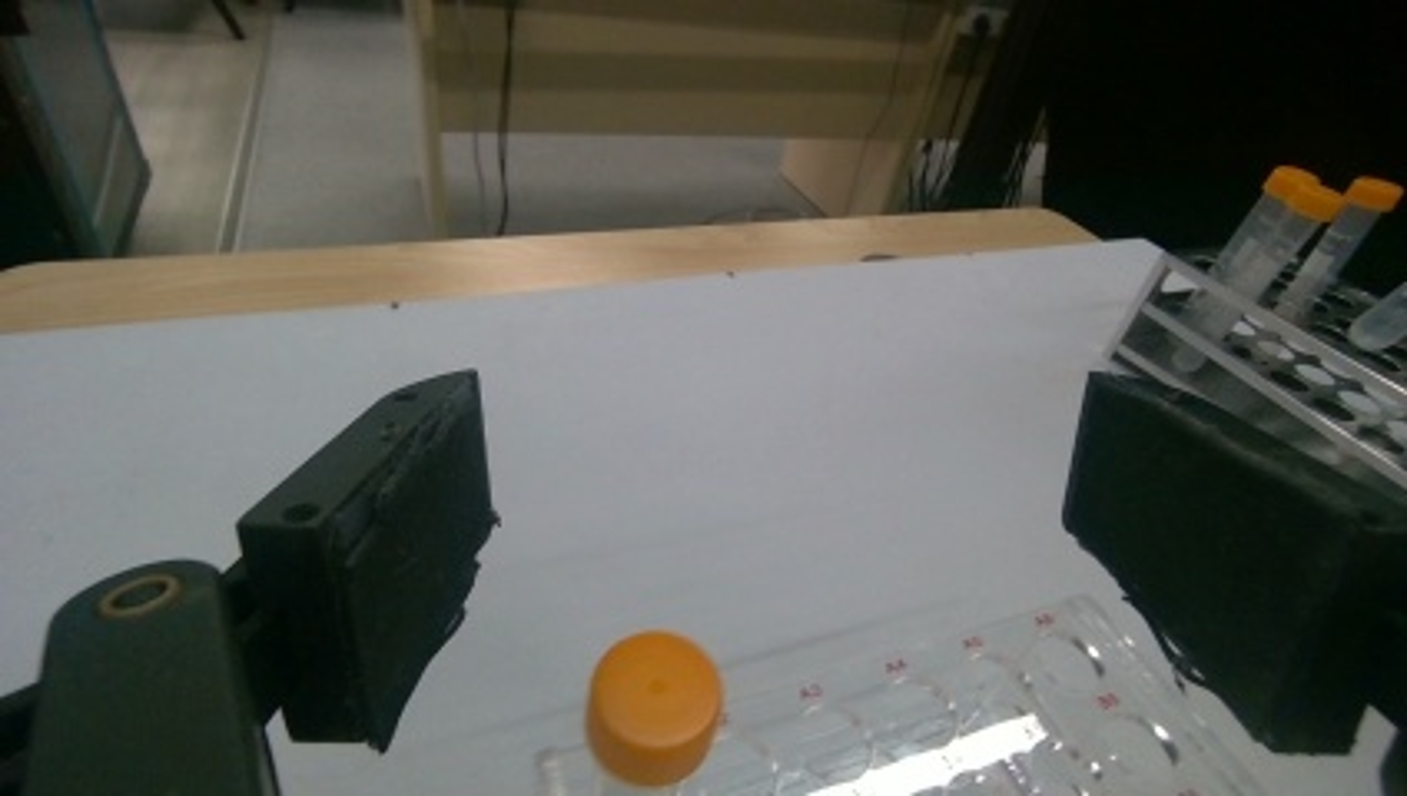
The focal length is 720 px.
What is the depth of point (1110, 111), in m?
1.307
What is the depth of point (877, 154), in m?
1.794
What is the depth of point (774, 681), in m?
0.248
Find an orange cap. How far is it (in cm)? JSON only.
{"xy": [658, 684], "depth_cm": 11.1}
